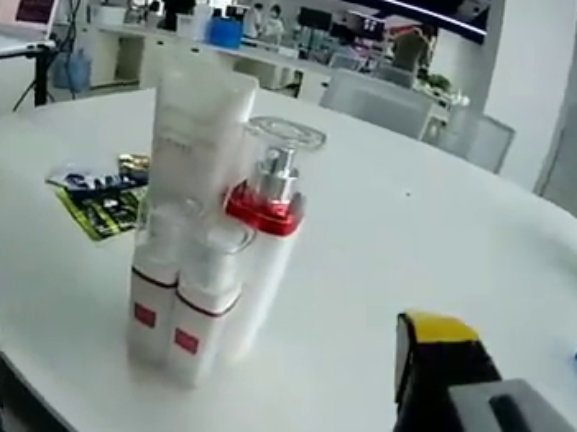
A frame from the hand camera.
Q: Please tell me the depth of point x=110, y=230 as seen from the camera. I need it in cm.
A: Around 30.4 centimetres.
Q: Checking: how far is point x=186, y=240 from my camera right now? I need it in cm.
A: 15.7 centimetres.
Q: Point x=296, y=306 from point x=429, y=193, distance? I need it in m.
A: Best guess: 0.470 metres.
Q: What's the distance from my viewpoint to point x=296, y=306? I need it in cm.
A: Somewhere near 30.0 centimetres.
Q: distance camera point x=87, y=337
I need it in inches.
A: Roughly 7.9 inches.
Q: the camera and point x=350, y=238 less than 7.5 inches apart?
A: No.
